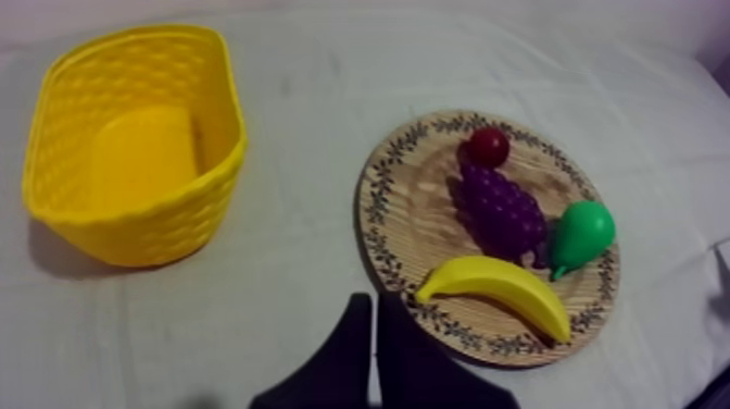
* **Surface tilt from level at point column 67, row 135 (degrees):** 81
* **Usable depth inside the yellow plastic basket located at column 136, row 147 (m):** 0.112
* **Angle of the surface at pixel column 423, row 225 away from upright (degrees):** 88
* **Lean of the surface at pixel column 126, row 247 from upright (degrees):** 7
